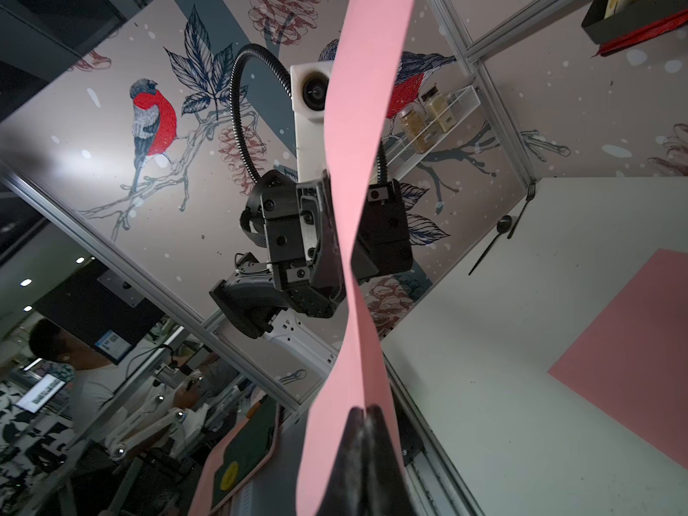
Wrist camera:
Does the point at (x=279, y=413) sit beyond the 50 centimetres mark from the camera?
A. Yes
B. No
A
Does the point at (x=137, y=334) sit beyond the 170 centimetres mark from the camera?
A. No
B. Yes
A
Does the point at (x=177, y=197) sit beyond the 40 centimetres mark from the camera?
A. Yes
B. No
A
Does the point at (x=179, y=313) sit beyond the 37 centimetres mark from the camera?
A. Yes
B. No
A
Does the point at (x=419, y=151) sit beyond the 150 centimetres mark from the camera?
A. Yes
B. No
B
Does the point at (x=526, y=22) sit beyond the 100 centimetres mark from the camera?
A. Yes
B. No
B
